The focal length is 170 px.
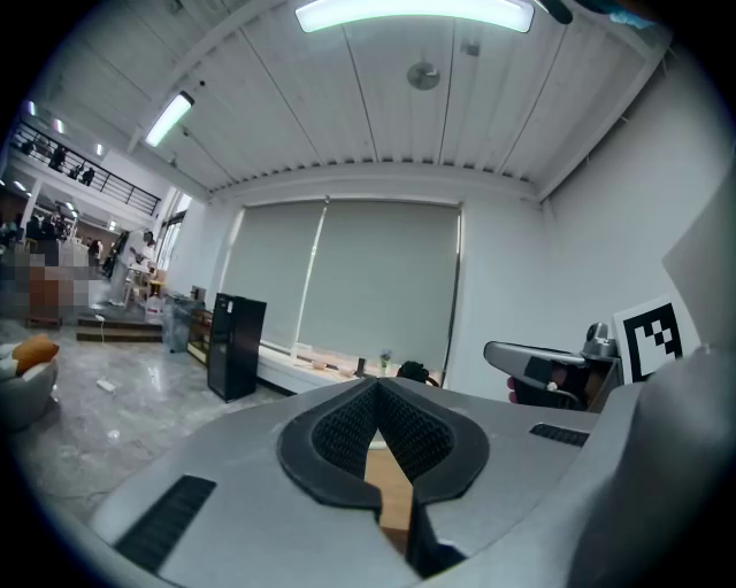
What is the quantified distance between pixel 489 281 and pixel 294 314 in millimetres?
2153

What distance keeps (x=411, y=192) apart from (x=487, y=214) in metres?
0.87

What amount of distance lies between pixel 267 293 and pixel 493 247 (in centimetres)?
273.6

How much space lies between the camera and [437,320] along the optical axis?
66.94 inches

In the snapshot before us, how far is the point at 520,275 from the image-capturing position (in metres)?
1.43

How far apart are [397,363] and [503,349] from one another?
1708mm

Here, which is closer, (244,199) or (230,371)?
(230,371)

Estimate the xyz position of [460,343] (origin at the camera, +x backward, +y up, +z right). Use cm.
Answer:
(-144.7, -47.6, 79.0)

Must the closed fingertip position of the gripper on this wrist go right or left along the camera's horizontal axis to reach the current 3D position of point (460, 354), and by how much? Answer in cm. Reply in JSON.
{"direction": "right", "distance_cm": 78.2}

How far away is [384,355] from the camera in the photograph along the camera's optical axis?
1594 millimetres

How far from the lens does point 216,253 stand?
220.5cm

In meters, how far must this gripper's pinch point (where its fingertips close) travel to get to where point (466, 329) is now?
1.61

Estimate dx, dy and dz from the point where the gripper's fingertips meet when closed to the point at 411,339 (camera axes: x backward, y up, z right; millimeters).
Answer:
(-1611, -435, 377)

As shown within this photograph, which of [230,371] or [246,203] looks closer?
[230,371]

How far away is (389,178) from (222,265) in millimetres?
2845

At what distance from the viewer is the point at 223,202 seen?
2.38 meters

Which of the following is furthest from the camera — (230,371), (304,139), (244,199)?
(244,199)

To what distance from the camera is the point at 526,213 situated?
1481 mm

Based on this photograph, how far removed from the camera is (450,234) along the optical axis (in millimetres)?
1794

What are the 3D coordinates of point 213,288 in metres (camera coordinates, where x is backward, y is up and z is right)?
(-2.186, 0.047, -2.544)

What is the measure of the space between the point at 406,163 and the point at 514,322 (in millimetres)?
2053

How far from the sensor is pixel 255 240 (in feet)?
7.55

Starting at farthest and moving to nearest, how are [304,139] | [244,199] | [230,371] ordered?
1. [244,199]
2. [304,139]
3. [230,371]

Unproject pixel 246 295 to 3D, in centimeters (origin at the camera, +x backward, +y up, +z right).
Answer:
(-218.6, -5.7, -183.1)

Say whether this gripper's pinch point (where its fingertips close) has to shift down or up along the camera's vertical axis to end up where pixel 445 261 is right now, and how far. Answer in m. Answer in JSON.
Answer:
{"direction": "up", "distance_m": 0.381}

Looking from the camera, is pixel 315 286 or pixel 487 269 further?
pixel 315 286

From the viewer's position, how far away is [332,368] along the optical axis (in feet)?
6.13
